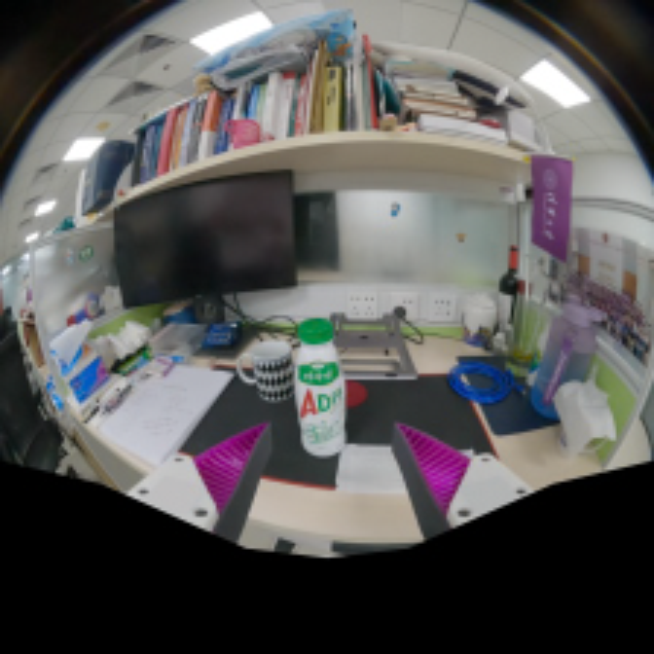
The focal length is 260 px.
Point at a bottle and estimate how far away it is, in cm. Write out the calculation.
Location: (316, 386)
Endpoints: (296, 388), (343, 388)
Size in pixels = 343 - 296 = 47 px
Real size ≈ 5.7 cm
Depth = focal length · real size / size in pixels = 260 · 5.7 / 47 = 31.5 cm
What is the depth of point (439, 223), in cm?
63.4
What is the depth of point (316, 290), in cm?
74.0
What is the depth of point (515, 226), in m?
0.56
